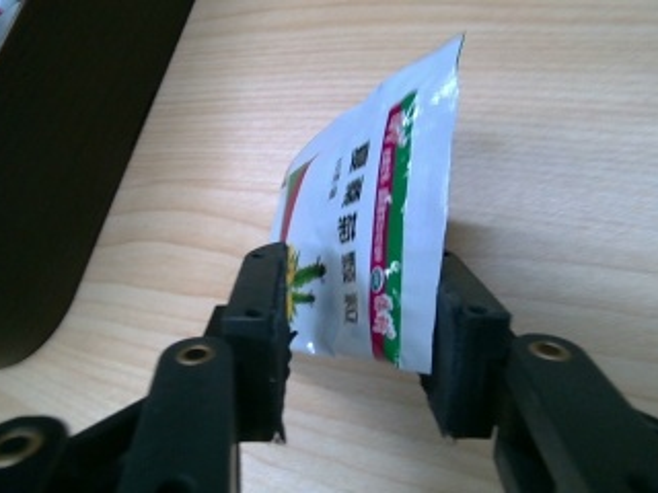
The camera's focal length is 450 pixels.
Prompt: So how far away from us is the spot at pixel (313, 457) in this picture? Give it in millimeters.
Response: 130 millimeters.

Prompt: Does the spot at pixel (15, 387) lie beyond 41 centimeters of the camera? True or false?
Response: False.

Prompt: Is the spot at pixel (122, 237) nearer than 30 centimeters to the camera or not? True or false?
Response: True.

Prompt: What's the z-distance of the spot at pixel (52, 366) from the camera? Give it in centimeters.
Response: 17.6 centimeters.

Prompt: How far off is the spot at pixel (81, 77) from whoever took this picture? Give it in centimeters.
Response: 16.9 centimeters.

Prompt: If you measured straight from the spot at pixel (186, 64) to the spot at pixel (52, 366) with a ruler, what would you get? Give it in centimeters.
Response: 14.5 centimeters.

